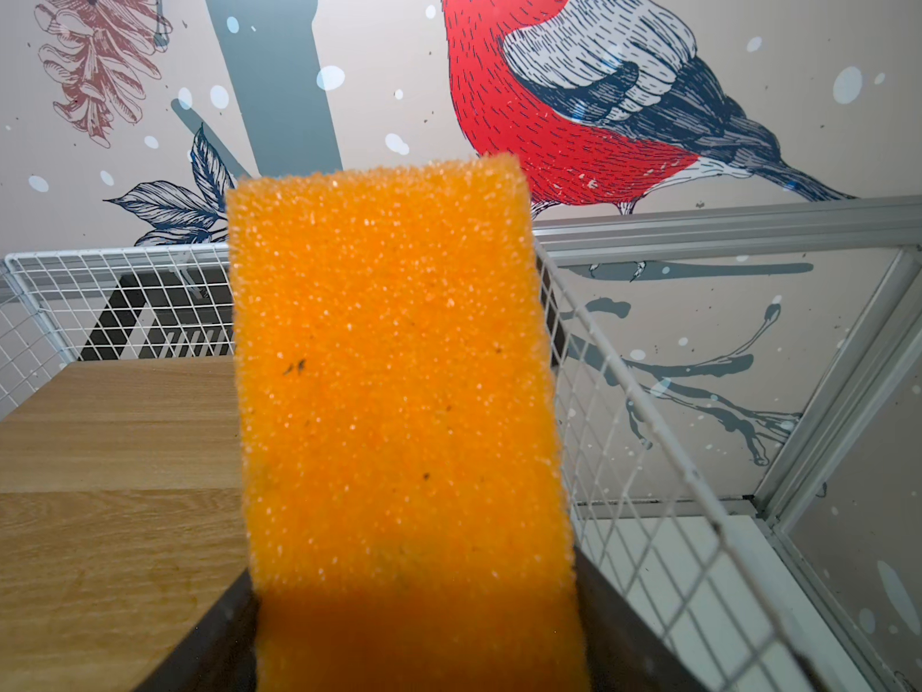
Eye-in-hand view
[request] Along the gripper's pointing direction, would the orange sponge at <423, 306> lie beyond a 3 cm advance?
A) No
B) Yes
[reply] A
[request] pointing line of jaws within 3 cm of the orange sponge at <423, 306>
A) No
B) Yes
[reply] A
